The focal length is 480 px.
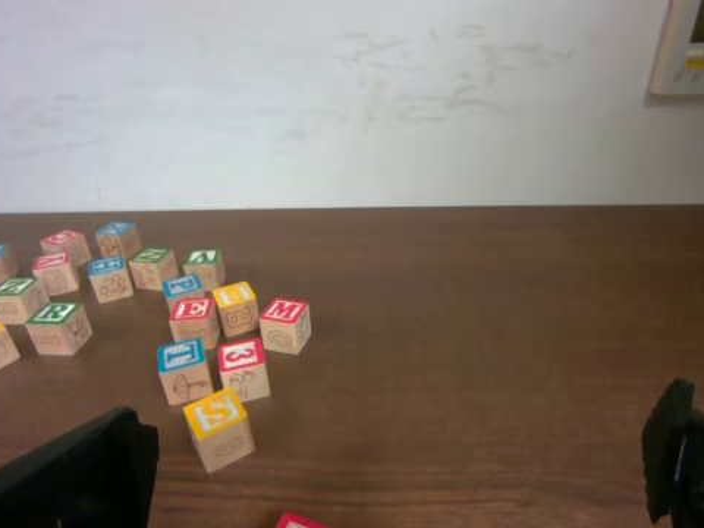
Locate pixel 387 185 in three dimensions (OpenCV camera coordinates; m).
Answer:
(0.048, -0.102, 0.619)

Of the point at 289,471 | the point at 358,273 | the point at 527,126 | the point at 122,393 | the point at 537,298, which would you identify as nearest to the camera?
the point at 289,471

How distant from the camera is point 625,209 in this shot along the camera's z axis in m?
0.608

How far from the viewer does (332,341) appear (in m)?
0.392

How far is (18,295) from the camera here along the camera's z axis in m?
0.417

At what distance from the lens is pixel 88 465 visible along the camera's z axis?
0.250ft

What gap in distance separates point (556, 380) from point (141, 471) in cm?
31.7

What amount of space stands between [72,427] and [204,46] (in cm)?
41.9

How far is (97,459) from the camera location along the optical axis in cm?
7.9

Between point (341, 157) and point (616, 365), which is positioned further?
point (341, 157)

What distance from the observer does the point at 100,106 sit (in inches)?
22.98

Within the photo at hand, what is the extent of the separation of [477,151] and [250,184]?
294 millimetres

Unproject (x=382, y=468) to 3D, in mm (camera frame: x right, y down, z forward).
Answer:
(18, 123, 285)

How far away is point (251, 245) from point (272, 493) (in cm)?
32.1

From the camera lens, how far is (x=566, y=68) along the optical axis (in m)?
0.538

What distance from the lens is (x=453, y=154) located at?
59.5cm

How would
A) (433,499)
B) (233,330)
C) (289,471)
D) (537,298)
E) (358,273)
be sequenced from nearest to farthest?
(433,499) → (289,471) → (233,330) → (537,298) → (358,273)

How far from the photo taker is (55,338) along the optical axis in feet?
1.260

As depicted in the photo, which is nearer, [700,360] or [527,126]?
[700,360]

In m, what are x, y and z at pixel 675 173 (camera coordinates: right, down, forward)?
(0.422, -0.118, 0.595)

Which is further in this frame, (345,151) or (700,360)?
(345,151)

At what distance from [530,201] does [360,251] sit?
0.842ft

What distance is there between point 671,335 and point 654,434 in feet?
1.181
